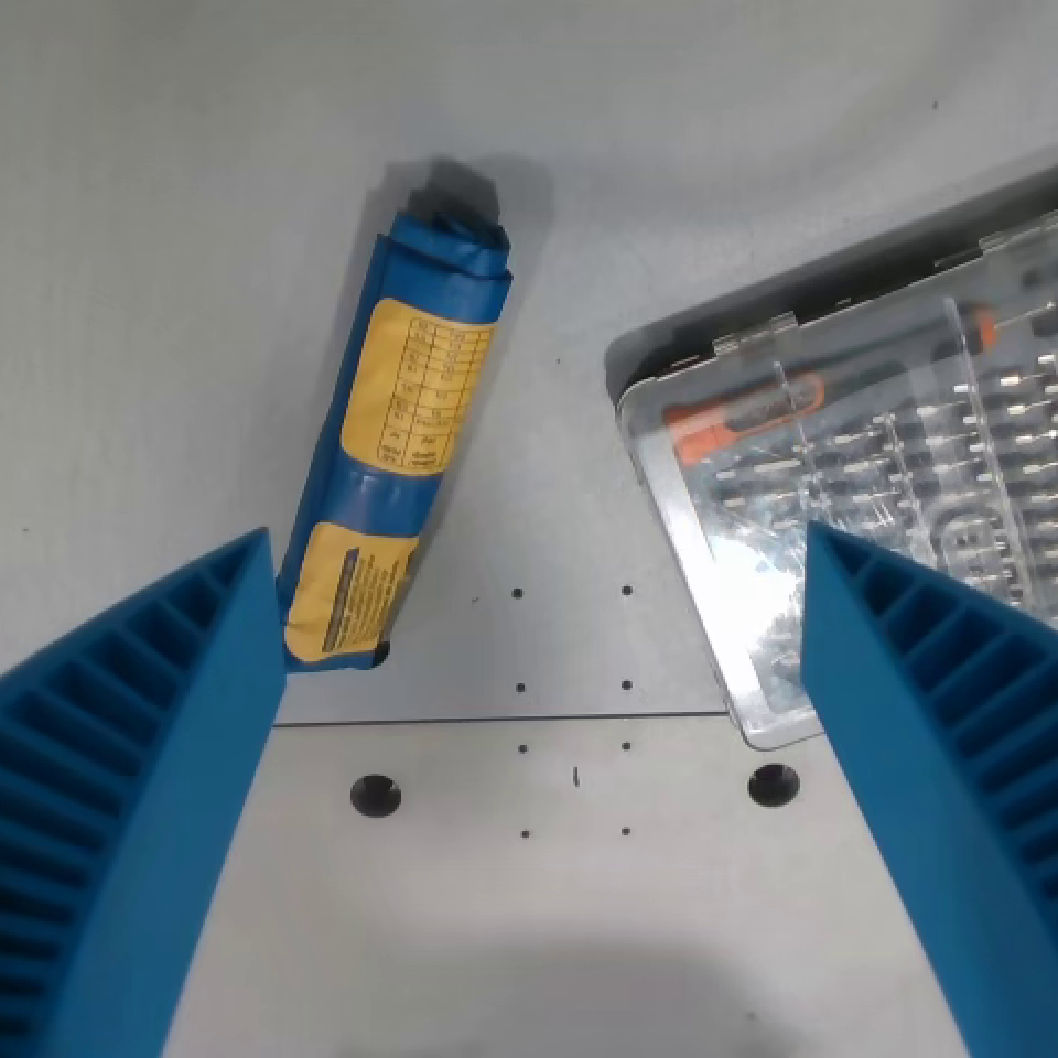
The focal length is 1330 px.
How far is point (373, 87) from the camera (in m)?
0.370
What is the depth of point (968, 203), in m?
0.386
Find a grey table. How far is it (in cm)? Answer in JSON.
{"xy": [102, 265], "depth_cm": 39.0}
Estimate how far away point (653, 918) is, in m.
0.500
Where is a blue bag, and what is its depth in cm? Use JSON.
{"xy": [393, 419], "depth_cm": 37.9}
